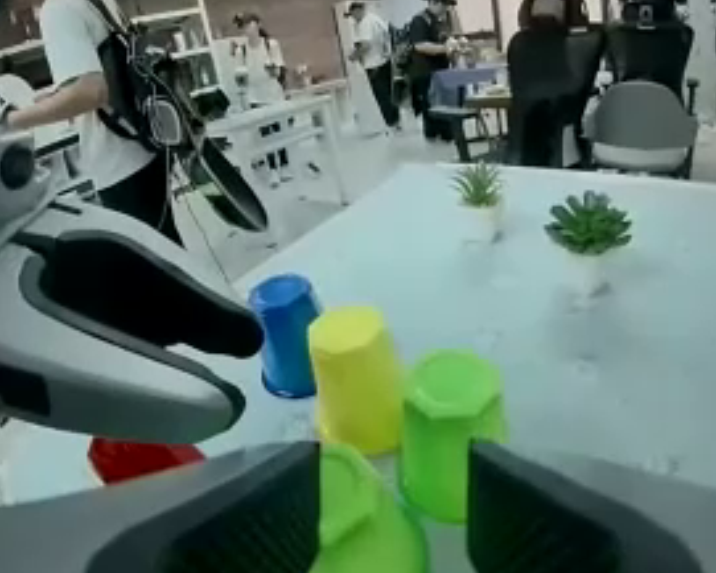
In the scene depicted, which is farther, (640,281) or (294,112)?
(294,112)

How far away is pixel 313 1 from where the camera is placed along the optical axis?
15.214 feet

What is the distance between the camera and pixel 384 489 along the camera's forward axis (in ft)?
0.509

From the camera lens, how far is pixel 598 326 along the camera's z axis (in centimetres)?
28.8

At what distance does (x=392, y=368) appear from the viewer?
0.775 ft

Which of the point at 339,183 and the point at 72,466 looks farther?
the point at 339,183

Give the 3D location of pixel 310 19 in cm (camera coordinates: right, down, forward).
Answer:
(-70.4, -359.2, 470.5)

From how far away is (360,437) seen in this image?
244 mm

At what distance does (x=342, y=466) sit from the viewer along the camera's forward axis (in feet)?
0.515

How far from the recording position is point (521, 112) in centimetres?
121.9

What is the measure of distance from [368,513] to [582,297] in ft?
0.907

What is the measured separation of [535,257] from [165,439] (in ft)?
1.230

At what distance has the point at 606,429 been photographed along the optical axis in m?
0.215

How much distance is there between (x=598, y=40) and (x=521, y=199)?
45.45 inches

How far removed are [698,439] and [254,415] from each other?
0.981 ft

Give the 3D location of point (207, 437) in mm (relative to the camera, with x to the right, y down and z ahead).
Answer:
(-49, 49, 124)

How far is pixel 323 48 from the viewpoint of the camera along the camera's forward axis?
4946mm

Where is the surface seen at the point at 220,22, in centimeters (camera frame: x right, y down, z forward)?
(-169.4, -308.8, 404.2)

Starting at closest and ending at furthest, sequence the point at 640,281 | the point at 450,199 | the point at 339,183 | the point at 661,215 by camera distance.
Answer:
the point at 640,281 → the point at 661,215 → the point at 450,199 → the point at 339,183

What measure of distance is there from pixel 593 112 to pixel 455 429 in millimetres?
1668

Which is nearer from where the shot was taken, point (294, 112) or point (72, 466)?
point (72, 466)

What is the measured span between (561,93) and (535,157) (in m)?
0.249

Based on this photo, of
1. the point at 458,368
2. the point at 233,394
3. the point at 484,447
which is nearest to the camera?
the point at 484,447
